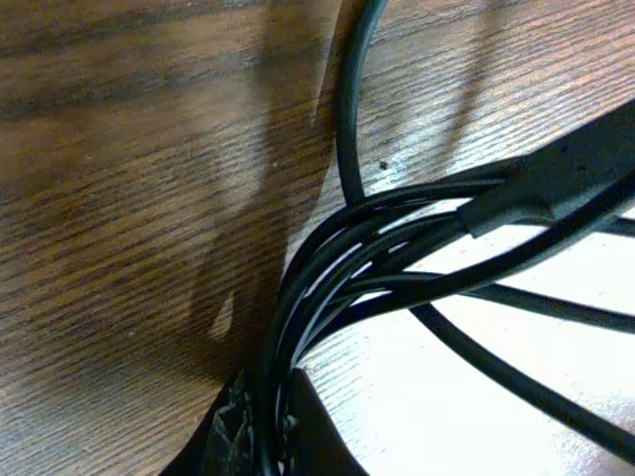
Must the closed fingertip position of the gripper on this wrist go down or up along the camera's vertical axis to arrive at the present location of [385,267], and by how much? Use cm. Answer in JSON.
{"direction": "up", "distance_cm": 2.8}

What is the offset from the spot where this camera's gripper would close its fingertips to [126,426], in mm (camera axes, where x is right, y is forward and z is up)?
(-29, -10, -5)

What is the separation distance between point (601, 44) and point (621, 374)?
0.153 m

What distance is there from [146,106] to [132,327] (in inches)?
1.60

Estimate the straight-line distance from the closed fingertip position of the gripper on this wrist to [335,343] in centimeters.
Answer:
2.0

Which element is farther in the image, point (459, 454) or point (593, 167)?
point (459, 454)

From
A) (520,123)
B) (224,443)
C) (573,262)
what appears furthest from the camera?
(573,262)

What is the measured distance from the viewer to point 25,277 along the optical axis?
2.62 inches

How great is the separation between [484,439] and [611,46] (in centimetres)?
13.3

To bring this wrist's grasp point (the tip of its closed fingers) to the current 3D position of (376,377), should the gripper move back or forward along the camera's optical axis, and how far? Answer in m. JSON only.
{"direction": "forward", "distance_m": 0.025}

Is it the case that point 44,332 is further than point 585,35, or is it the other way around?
point 585,35

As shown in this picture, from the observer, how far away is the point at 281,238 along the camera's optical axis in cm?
9.0

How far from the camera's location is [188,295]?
0.083 metres

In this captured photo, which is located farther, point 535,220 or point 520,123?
point 520,123

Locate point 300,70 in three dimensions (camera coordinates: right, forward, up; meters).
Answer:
(-0.003, 0.081, 0.032)

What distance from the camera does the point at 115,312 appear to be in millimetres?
76

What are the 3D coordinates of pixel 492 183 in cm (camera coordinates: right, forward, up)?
(3.5, 8.9, 1.1)

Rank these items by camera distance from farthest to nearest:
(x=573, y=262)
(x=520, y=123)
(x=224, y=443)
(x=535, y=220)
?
(x=573, y=262), (x=520, y=123), (x=535, y=220), (x=224, y=443)

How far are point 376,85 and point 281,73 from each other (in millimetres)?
22

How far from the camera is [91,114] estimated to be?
6.5 cm

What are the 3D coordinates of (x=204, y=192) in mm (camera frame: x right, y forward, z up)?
(-21, 78, 8)

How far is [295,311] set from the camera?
90 mm

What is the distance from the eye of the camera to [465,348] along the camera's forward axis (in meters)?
0.105

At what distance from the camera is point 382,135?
9.5 centimetres

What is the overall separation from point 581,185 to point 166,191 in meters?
0.073

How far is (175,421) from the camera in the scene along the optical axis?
90 millimetres

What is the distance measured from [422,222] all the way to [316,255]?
23 millimetres
